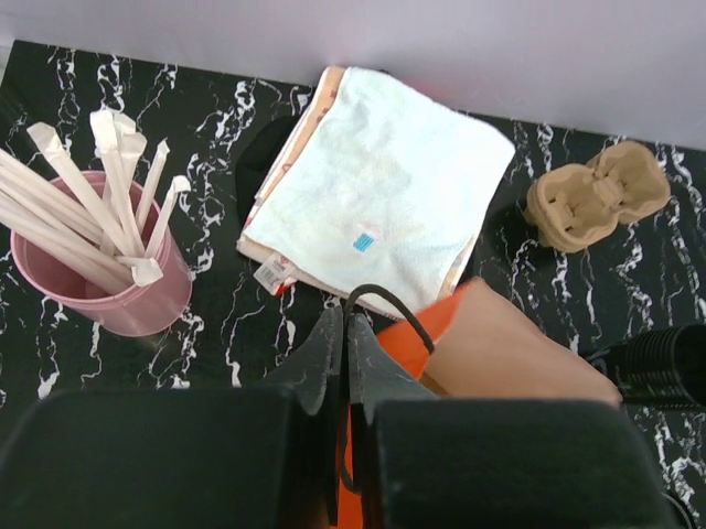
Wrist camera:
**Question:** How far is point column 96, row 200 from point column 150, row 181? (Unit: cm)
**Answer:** ~4.3 centimetres.

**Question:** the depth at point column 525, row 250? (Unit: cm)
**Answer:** ~59.0 centimetres.

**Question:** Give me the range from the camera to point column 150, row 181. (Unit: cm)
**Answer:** ~31.8 centimetres.

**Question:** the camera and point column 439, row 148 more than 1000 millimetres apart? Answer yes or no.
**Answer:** No.

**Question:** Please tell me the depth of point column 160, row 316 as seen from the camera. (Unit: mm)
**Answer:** ~415 millimetres.

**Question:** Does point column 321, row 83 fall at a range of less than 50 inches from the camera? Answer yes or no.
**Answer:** Yes.

